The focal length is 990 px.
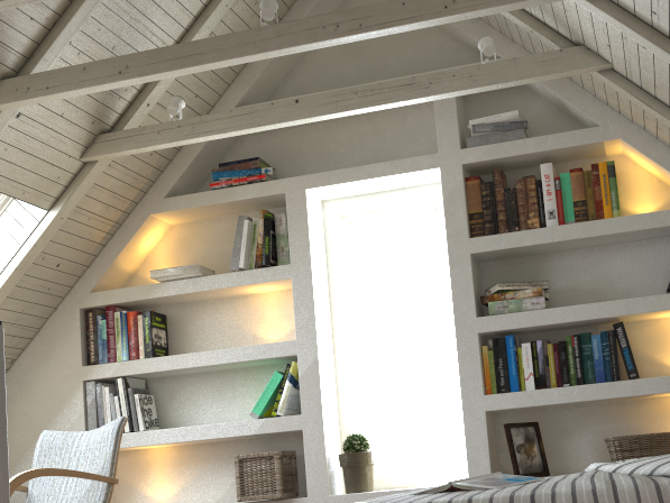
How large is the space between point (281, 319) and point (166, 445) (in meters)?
0.77

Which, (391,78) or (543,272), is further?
(391,78)

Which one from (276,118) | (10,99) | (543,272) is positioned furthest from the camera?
(543,272)

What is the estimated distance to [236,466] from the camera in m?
4.18

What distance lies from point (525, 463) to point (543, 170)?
1205mm

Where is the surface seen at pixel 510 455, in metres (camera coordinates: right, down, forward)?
(0.68, 0.80, 3.78)

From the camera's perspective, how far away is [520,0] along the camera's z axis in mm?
2997

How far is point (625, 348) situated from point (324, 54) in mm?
1951

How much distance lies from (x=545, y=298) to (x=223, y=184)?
4.97ft

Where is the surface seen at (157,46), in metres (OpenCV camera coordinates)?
(-0.69, -0.79, 4.06)

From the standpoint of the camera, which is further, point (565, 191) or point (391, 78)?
point (391, 78)

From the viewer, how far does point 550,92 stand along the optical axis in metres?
4.12

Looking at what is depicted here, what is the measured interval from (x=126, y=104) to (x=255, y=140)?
0.75 m

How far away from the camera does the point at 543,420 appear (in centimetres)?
403

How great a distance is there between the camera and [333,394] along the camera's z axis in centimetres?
431

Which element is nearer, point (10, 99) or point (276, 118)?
point (10, 99)

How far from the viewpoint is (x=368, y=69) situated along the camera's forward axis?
460cm

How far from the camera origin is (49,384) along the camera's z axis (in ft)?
15.1

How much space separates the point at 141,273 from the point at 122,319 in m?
0.31

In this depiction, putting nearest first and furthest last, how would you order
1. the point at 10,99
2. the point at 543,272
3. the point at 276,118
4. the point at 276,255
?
the point at 10,99 < the point at 276,118 < the point at 543,272 < the point at 276,255

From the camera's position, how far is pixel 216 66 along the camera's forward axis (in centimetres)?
333

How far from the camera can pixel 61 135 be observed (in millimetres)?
3959

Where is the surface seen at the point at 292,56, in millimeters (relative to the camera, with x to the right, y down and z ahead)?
(-187, -877, 4648)
